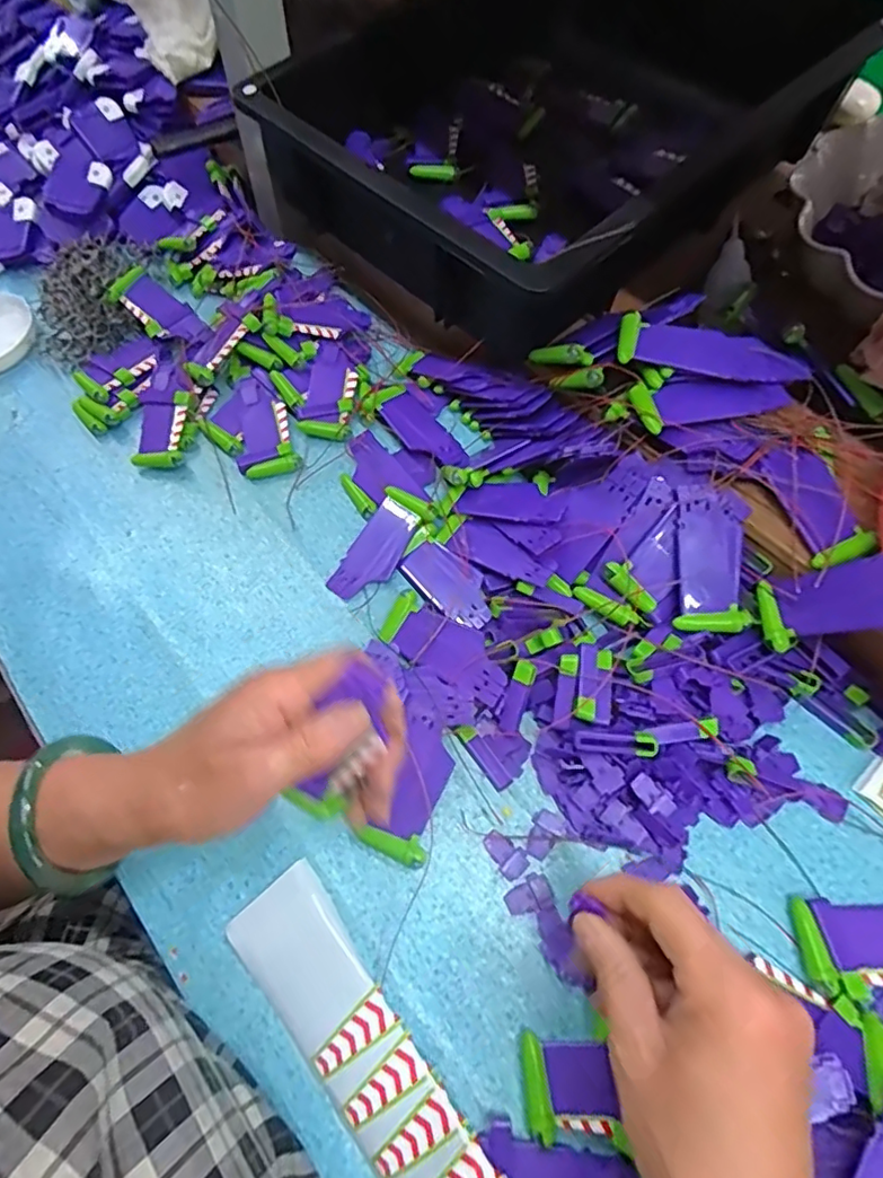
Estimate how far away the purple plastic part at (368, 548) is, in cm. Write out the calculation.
Endpoints: (405, 507), (343, 599)
True size ~ 8.0 cm
Apparent size = sqrt((405 - 343)**2 + (599 - 507)**2) = 111 px
Focal length ~ 630 px
Distance = focal length * true size / apparent size = 630 * 8.0 / 111 = 45.4 cm
